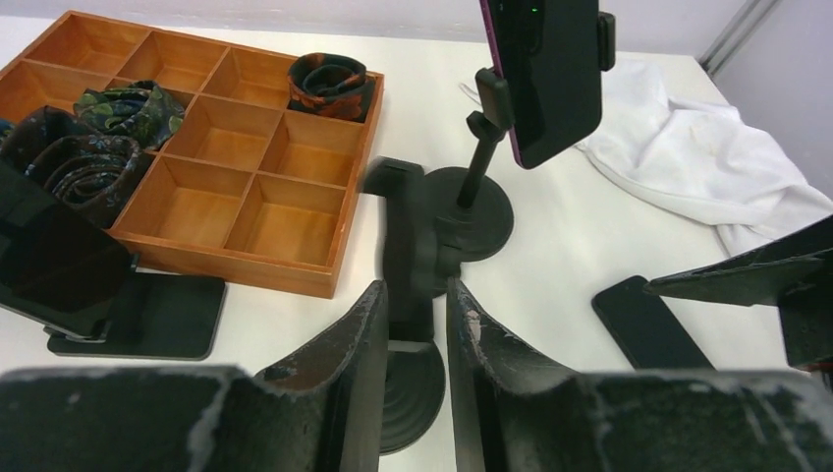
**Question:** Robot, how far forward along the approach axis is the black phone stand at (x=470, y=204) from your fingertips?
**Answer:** It's 214 mm.

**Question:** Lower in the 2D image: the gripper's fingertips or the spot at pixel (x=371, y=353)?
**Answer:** In the 2D image, the spot at pixel (x=371, y=353) appears lower than the gripper's fingertips.

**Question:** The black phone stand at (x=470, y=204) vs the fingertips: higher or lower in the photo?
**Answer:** In the photo, the black phone stand at (x=470, y=204) appears higher than the fingertips.

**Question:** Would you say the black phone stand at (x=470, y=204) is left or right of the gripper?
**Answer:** My answer: right.

